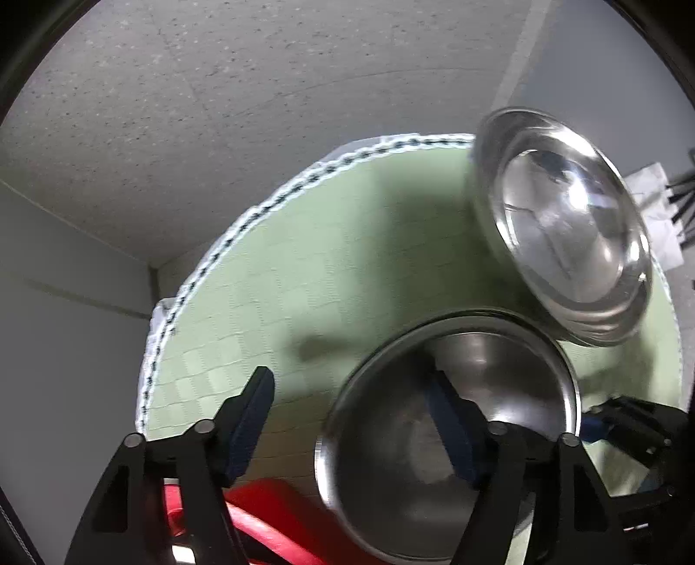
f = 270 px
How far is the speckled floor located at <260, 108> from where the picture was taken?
610 mm

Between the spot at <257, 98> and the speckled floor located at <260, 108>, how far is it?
43 mm

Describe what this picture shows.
Black gripper fingers reach over a round pale green mat holding two shiny metal bowls, one of them tilted, with a glossy red object at the bottom edge and a speckled grey surface behind.

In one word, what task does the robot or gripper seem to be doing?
Grasping

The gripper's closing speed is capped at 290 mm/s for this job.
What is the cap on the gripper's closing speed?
290 mm/s

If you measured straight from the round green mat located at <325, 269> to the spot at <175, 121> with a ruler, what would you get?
749 mm

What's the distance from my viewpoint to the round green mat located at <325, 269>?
171 mm

